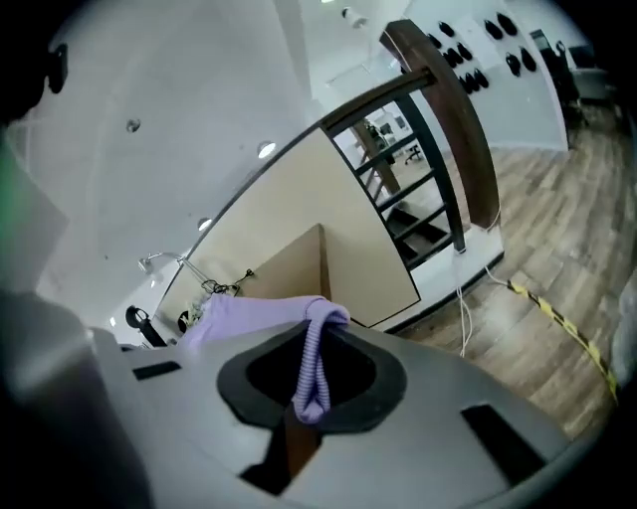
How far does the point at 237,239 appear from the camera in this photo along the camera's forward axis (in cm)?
55.0

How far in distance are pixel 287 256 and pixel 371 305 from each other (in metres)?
0.49

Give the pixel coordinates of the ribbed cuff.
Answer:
(313,368)

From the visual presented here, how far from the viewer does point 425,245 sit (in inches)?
49.63

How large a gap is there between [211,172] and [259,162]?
1363 millimetres

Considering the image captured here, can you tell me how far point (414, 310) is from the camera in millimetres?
671

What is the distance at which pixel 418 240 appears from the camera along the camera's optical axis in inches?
53.32

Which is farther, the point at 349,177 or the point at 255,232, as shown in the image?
the point at 255,232

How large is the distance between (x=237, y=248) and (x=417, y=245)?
59.84 inches

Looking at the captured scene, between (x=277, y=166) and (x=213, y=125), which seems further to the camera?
(x=213, y=125)

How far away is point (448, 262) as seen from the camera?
0.69 m

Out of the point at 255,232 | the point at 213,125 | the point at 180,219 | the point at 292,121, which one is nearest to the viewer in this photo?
the point at 255,232

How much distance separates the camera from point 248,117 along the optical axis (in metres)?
2.66

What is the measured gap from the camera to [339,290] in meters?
0.64

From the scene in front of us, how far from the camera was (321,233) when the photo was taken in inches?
17.51

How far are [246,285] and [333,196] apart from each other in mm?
440

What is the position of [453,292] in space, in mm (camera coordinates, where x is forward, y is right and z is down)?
(598, 694, 228)

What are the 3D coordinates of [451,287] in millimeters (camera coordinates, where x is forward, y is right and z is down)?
(612, 691, 204)
